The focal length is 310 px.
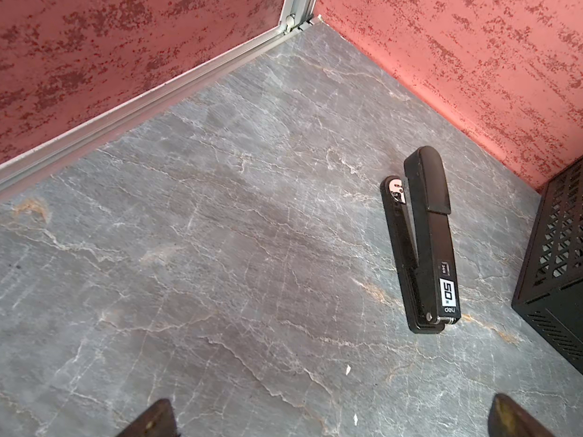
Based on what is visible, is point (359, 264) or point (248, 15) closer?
point (359, 264)

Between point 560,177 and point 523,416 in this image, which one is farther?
point 560,177

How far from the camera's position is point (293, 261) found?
0.814 ft

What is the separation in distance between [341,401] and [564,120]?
1.452 ft

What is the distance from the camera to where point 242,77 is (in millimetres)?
340

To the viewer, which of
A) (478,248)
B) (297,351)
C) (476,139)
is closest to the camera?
(297,351)

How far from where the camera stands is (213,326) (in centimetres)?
20.8

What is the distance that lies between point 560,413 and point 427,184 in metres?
0.224

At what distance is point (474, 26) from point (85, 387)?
20.02 inches

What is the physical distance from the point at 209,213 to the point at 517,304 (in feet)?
0.979

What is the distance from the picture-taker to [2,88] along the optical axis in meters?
0.244

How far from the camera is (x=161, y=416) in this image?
9.1 cm

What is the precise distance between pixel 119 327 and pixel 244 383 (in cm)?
7.9

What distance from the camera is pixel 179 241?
9.10 inches

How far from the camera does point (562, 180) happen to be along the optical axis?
1.281 ft

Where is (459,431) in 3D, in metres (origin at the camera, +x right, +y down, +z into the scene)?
(0.124, 0.148, 0.213)

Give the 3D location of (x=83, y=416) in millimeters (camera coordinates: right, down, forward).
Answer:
(-103, 94, 170)

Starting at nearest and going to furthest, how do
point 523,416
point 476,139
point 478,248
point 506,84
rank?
point 523,416, point 478,248, point 506,84, point 476,139

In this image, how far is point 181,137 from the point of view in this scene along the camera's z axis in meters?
0.278

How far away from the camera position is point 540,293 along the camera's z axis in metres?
0.265

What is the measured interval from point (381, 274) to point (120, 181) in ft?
0.691

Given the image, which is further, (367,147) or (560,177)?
(560,177)

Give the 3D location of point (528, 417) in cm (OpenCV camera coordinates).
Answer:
(6.2, 4.8, 7.3)
